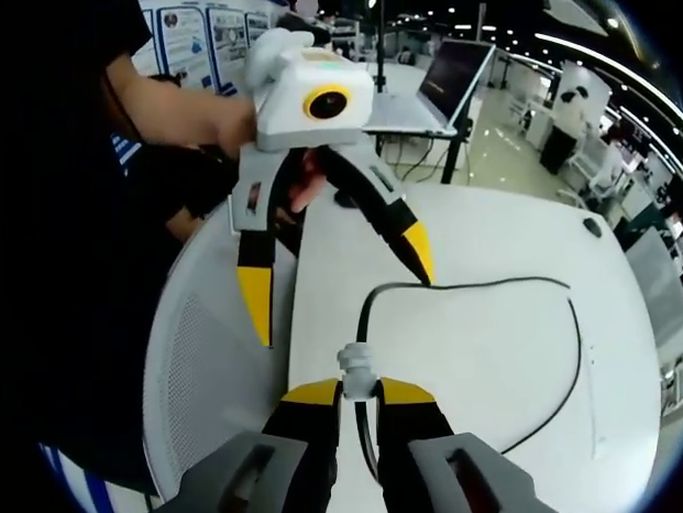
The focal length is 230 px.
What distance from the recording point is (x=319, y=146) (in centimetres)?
15.9

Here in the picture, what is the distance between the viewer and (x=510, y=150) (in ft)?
7.86

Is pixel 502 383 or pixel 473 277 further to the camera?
pixel 473 277

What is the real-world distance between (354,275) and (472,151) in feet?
9.04

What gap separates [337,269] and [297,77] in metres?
0.33

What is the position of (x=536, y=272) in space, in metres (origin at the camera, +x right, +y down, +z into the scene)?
(0.415, 0.029, 0.368)

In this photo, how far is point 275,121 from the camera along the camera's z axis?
0.11m

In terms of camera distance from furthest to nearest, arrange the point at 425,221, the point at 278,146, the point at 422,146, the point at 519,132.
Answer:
1. the point at 519,132
2. the point at 422,146
3. the point at 425,221
4. the point at 278,146

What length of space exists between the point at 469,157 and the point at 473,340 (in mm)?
2549

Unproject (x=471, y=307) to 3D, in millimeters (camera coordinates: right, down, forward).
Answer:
(216, 84, 338)

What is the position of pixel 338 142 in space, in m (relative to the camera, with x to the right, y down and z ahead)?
(-0.003, -0.081, 0.151)

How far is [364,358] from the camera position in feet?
0.37

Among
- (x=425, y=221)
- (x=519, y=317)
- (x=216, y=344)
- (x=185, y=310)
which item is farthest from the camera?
(x=425, y=221)

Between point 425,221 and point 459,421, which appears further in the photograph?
point 425,221

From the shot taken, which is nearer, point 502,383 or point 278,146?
point 278,146

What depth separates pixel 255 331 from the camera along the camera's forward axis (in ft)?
1.00

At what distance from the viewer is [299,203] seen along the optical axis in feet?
0.59

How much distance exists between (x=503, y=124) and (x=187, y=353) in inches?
192.77

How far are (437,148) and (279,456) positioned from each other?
220.4 centimetres

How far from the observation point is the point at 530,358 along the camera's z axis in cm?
26.9

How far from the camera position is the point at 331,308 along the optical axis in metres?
0.35

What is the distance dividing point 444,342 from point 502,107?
5.68 m

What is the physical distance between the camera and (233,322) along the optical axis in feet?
0.91
